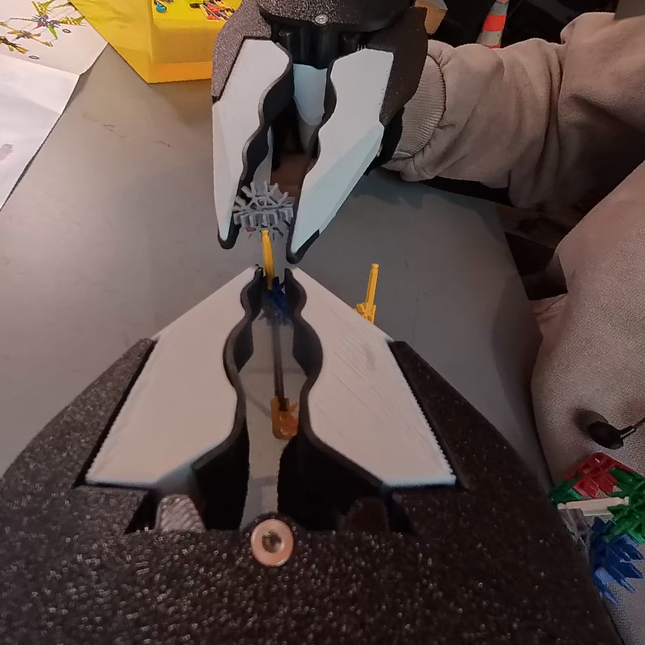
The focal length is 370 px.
**Quick one: depth of the short yellow rod located at 267,254? A rough figure will do.**
About 14 centimetres.

**The model located at 624,520: more than 24 centimetres from the lens or not? Yes or no?**
No.

**which of the point at 258,324 and the grey snowflake connector located at 260,209 does the camera see from farther away**
The point at 258,324.

**What distance separates the model located at 624,520 from the grey snowflake connector located at 260,209? A rough figure will do.**
About 19 centimetres.

**is the point at 592,453 closer than 30 centimetres to the camera
Yes or no?**
Yes.

**Now find how far the point at 592,453 is from the short yellow rod located at 267,254. A rough figure will do.**
About 21 centimetres.

**What's the z-distance of the point at 273,340 from the camera? A rough figure will do.**
About 20 centimetres.

